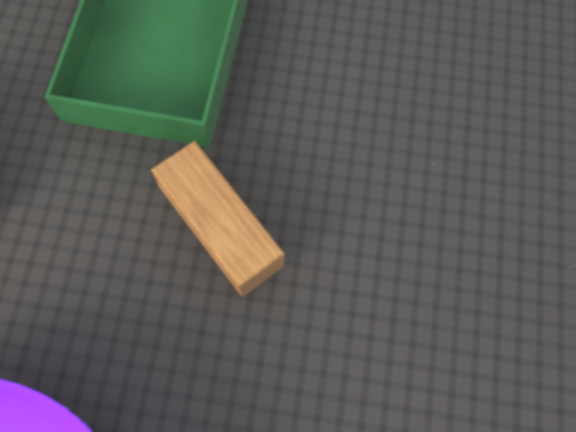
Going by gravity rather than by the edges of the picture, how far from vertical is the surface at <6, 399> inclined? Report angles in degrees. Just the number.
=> 37
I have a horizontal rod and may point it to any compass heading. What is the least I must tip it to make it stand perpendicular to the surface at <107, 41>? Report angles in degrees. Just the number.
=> 90
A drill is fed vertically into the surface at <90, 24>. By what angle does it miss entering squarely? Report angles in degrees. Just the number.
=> 89
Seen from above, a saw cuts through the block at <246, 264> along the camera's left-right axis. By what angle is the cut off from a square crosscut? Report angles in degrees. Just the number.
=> 40
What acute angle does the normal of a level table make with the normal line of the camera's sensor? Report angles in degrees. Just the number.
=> 20
